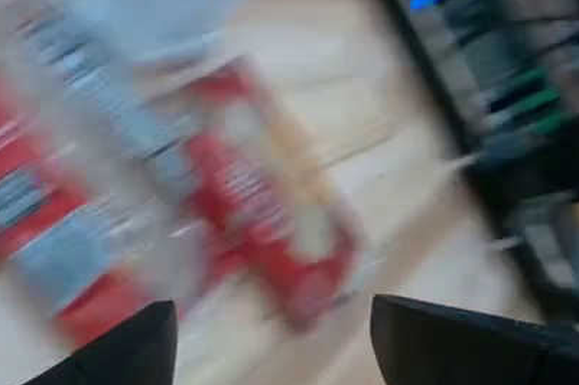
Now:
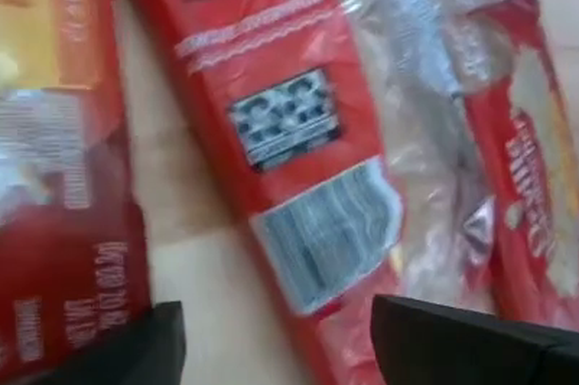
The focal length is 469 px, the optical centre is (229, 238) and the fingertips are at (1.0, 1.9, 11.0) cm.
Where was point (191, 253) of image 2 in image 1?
out of view
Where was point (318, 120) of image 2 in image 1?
[37, 190]
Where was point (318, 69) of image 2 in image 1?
[26, 163]
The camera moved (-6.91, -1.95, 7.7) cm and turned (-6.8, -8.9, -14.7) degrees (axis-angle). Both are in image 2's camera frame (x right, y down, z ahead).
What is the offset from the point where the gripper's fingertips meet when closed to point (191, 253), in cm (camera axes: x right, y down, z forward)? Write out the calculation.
In image 1: out of view, so can't triangulate
Depth ≈ 12.6 cm
Right of the camera = (x - centre x) * depth / focal length = (191 - 229) * 12.6 / 469 = -1.0 cm
Down from the camera = (y - centre y) * depth / focal length = (253 - 238) * 12.6 / 469 = 0.4 cm
From the fingertips = (right, down, depth) - fingertips = (-1.0, 0.4, 12.6) - (1.0, 1.9, 11.0) = (-2.0, -1.5, 1.6) cm
Would closing now pinch that exact spot? no
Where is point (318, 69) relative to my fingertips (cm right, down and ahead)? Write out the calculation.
In image 1: (26, 163)
Lens distortion: small
With the camera's turn undone = (26, 163) rotated by (6.8, 8.9, 14.7) degrees = (134, 71)
Disparity in x = 134 - 318 = -184 px
Pixels from centre = 134 - 229 = -95 px
Depth = (focal length * move right - pixels from centre * move ahead) / disparity = (469 * (-6.91) - (-95) * 7.7) / (-184) = (-3240.79 - (-731.5)) / (-184) = -2509.29 / (-184) = 13.6 cm
Right of the camera = (x - centre x) * depth / focal length = (318 - 229) * 13.6 / 469 = 2.6 cm
Down from the camera = (y - centre y) * depth / focal length = (69 - 238) * 13.6 / 469 = -4.9 cm
From the fingertips = (right, down, depth) - fingertips = (2.6, -4.9, 13.6) - (1.0, 1.9, 11.0) = (1.6, -6.8, 2.6) cm
Would closing now pinch that exact spot? no
